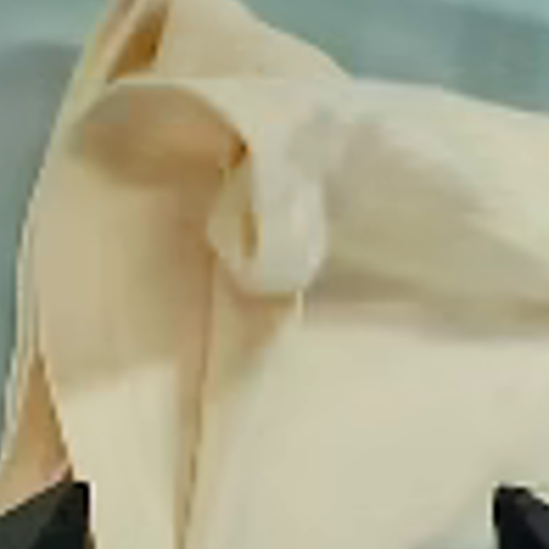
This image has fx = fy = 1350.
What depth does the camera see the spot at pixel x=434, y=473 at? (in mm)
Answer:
Depth: 337 mm.
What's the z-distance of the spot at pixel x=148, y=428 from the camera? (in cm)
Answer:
I'd say 28.2 cm.
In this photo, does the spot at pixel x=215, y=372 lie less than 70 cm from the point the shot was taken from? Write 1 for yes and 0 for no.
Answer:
1
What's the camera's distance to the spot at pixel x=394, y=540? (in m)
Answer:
Approximately 0.328 m.
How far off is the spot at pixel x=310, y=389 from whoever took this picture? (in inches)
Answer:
I'd say 12.5 in.
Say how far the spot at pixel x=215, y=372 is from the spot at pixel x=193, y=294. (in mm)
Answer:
About 18 mm.
